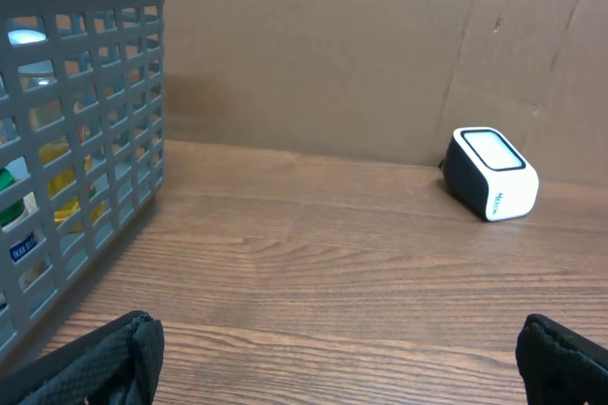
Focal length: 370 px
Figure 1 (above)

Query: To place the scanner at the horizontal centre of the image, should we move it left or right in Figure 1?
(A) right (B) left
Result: B
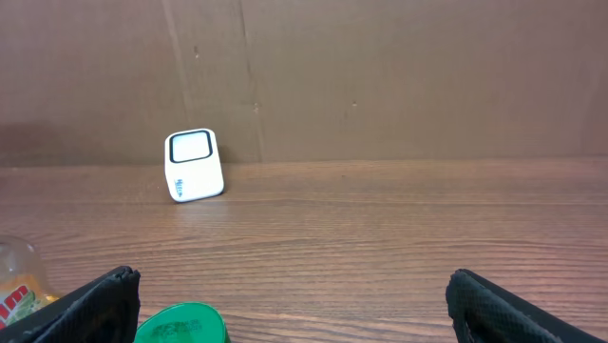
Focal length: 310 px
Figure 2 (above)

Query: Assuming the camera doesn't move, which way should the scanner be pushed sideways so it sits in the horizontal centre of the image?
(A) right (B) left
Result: A
